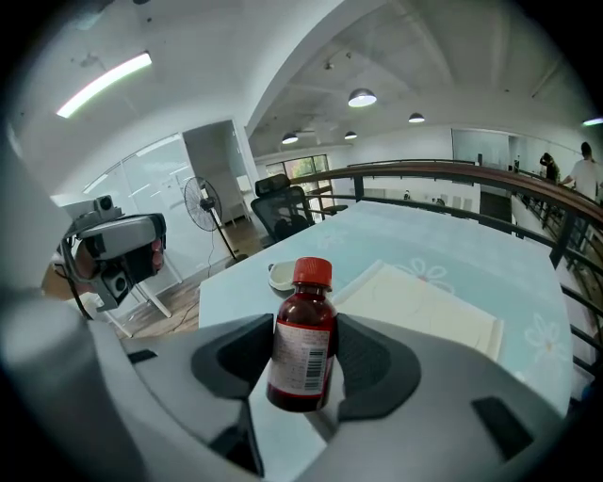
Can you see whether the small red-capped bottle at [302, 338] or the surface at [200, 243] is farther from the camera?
The surface at [200, 243].
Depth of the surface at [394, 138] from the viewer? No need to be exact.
4.5 metres.
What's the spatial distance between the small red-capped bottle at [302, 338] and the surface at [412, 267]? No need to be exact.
0.4 metres.
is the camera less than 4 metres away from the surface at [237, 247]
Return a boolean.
True
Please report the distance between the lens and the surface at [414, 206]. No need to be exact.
0.7 metres.
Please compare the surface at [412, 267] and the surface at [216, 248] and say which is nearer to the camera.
The surface at [412, 267].
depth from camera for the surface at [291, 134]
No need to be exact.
4.0 metres.
